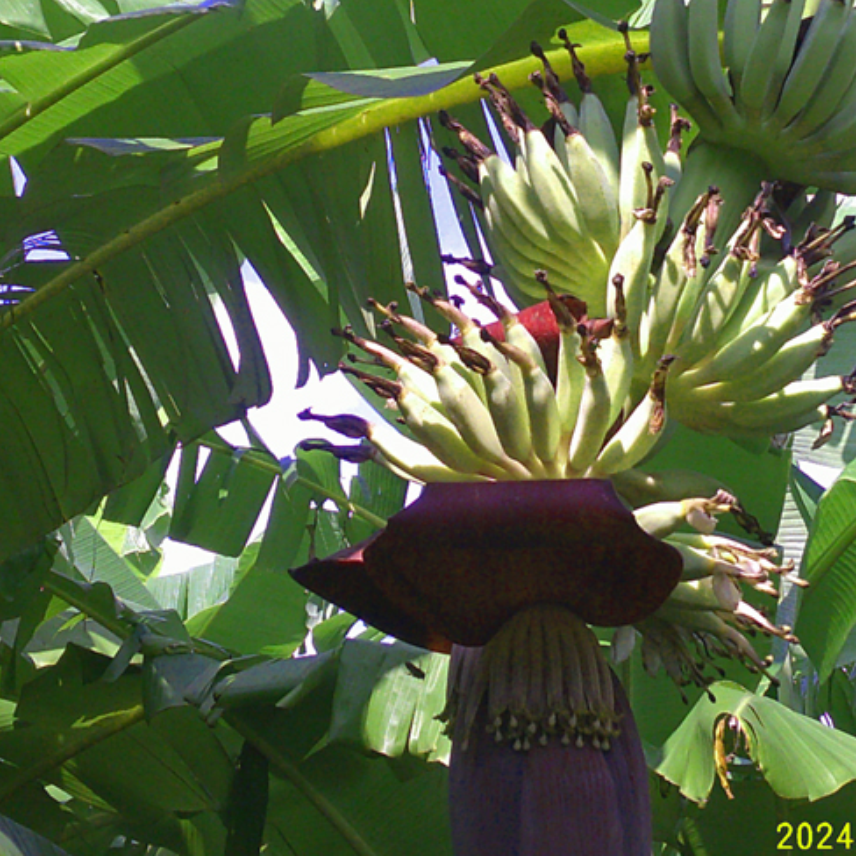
Operator: Checking: how far is the dark red bract near (499, 560) from my camera right now? Roughly is fine. Tell me briefly.
Robot: Along the camera's viewing axis, the dark red bract near (499, 560) is 37 inches out.
Operator: is the point at (846, 100) further away than 100 inches from cam
Write 1 for yes and 0 for no.
Robot: 0
Operator: What's the range from the camera to the banana bunch near (504, 395)? Roughly is fine. Tell me briefly.
Robot: The camera sees the banana bunch near (504, 395) at a depth of 38 inches.
Operator: Estimate how far from the lens the green banana near (774, 46) is. Roughly is fine. Tell me briefly.
Robot: In this image, the depth of the green banana near (774, 46) is roughly 44 inches.
Operator: Quick check: how far is the dark red bract near (499, 560) from the point at (846, 100)? Roughly is fine. Tell me briefly.
Robot: Going straight from the dark red bract near (499, 560) to the point at (846, 100) covers 16 inches.
Operator: What's the distance to the point at (446, 546) from the camera position? Roughly is fine. Tell me briefly.
Robot: The depth of the point at (446, 546) is 36 inches.
Operator: How far back from the lens is the point at (737, 69)? Roughly is fine. Tell me briefly.
Robot: The estimated depth of the point at (737, 69) from the camera is 45 inches.
